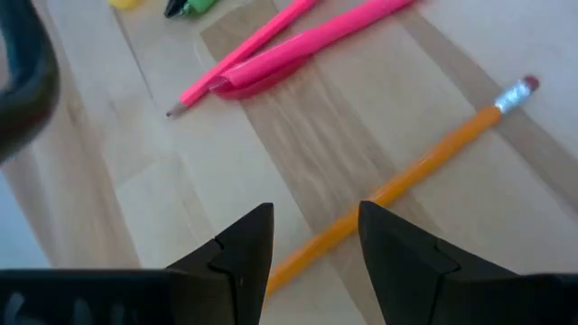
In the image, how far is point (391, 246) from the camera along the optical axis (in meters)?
0.08

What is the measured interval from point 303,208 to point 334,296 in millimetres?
40

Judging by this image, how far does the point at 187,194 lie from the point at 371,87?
0.353 feet

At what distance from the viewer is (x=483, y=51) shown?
13.2 centimetres

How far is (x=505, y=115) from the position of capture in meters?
0.12

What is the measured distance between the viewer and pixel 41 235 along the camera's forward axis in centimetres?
17.0

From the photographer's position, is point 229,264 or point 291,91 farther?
point 291,91

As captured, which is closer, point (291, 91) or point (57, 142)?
point (291, 91)

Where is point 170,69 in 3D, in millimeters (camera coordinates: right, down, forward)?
(-72, -57, 173)

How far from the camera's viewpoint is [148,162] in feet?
0.53

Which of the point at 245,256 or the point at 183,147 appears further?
the point at 183,147

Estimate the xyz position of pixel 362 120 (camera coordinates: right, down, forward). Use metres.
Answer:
(0.034, -0.021, 0.138)

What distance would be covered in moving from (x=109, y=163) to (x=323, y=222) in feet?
0.42

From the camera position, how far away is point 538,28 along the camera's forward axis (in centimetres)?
12.8

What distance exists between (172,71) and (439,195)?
0.16 meters

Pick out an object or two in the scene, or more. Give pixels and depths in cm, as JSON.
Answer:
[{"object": "orange pencil", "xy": [407, 171], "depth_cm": 12.8}]

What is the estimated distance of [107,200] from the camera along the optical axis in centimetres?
16.4

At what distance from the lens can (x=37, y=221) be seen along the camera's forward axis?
0.17 meters
